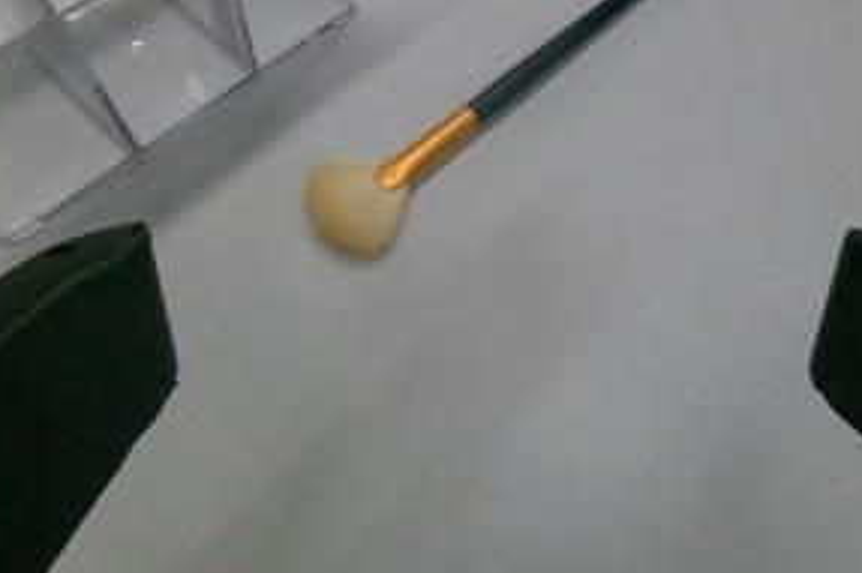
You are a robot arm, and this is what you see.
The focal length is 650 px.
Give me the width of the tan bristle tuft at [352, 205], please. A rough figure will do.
For the tan bristle tuft at [352, 205], the width is 3 cm.
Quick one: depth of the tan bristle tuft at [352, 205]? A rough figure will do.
The range from the camera to the tan bristle tuft at [352, 205] is 17 cm.
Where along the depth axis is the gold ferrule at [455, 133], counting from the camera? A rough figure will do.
Seen from the camera, the gold ferrule at [455, 133] lies at a depth of 19 cm.
